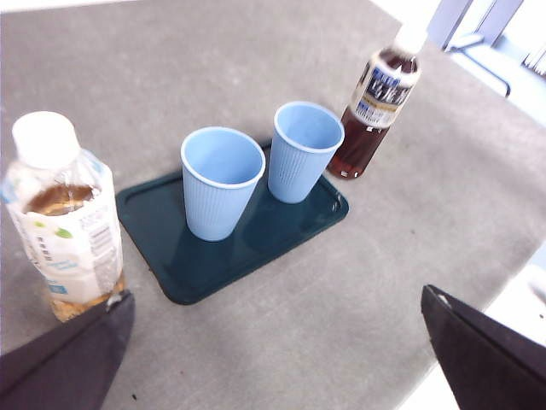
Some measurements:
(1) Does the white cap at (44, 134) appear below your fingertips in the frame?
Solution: no
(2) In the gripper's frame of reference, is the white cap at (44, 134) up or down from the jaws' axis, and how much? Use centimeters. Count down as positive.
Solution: -3.2
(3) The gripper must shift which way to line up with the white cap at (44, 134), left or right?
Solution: left
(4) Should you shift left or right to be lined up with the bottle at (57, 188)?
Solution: left
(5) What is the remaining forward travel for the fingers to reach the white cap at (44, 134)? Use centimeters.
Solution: 11.7
